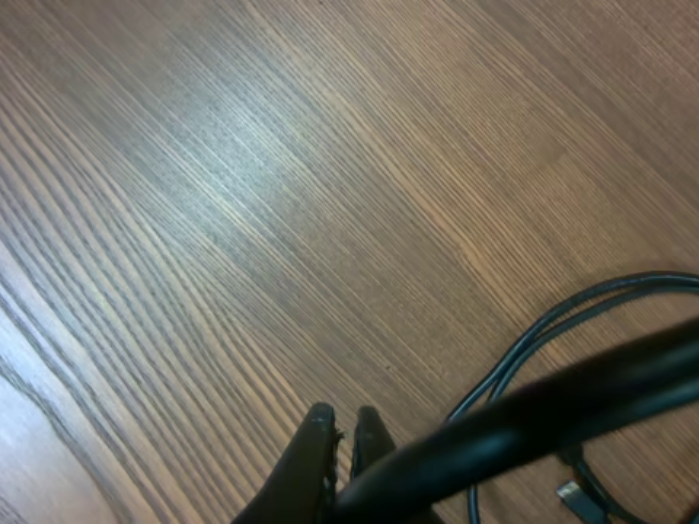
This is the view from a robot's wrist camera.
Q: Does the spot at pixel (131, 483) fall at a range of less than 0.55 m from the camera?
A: Yes.
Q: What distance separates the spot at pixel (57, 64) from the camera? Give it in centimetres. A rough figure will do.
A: 27 cm from the camera.
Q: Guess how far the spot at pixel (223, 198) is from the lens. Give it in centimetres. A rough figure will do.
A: About 27 cm.
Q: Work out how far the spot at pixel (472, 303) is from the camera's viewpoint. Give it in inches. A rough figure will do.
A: It's roughly 11 in from the lens.
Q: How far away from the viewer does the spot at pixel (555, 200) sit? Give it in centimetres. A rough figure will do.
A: Close to 29 cm.
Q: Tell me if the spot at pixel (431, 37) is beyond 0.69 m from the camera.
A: No.
